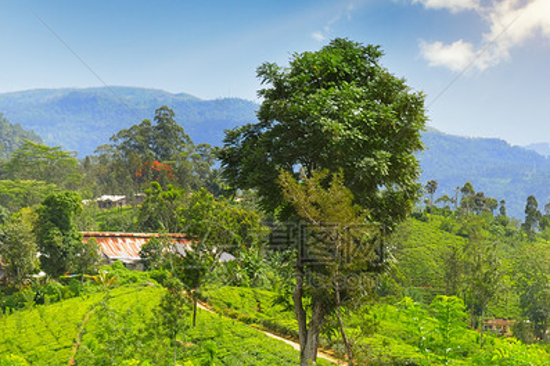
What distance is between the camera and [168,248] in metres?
51.9

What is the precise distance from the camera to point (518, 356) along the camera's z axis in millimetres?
15208

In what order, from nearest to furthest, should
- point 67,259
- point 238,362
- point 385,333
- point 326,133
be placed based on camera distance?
point 326,133, point 238,362, point 385,333, point 67,259

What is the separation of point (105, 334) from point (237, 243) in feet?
50.4

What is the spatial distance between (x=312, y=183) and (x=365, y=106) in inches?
186

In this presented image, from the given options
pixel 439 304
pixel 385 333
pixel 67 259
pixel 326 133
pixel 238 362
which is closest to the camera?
pixel 439 304

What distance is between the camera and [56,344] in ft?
136

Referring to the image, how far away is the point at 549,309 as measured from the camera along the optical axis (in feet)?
221

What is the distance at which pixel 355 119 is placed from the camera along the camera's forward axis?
23899 millimetres

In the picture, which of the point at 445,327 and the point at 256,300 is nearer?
the point at 445,327

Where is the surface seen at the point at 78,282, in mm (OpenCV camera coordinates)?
(-21821, 11120, 63100)

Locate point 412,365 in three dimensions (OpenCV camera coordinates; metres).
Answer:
(9.79, 13.02, 39.64)

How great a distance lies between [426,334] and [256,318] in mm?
37572

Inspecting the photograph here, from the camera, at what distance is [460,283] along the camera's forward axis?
214ft

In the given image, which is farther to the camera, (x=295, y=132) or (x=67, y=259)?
(x=67, y=259)

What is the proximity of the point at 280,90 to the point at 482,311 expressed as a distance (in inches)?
1587

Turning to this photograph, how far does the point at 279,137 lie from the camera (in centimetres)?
2538

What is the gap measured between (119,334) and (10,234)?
4059 centimetres

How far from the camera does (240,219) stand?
43982mm

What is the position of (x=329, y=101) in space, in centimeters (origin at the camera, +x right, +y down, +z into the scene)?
(218, -315, 2373)

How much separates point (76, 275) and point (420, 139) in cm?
5330

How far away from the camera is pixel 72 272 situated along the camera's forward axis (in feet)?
228

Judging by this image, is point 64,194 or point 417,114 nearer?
point 417,114
